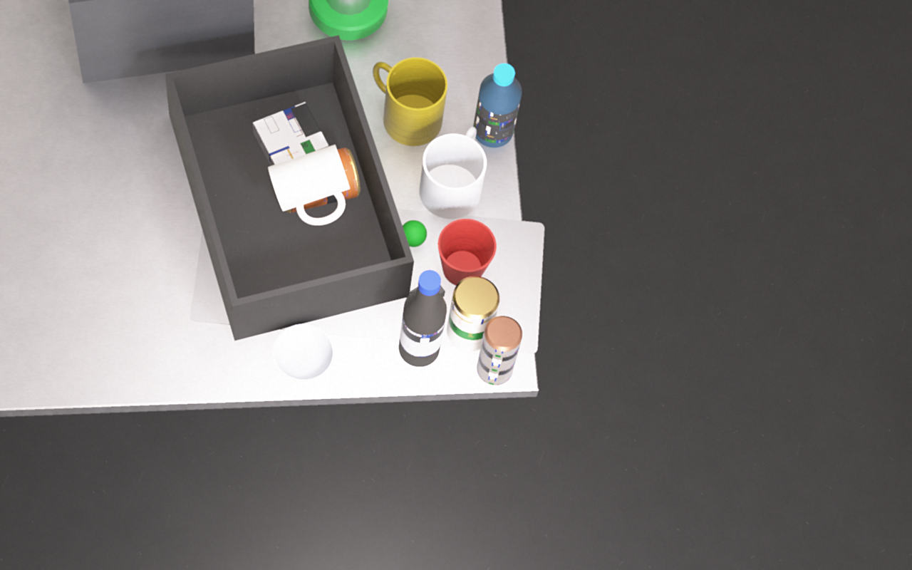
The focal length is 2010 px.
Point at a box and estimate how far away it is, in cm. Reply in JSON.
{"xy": [288, 134], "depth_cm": 297.0}
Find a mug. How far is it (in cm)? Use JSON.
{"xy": [412, 100], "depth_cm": 304.6}
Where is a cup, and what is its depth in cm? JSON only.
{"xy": [465, 249], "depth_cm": 294.1}
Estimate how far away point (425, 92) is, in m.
3.038
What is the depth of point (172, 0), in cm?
286.5
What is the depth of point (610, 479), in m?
3.498
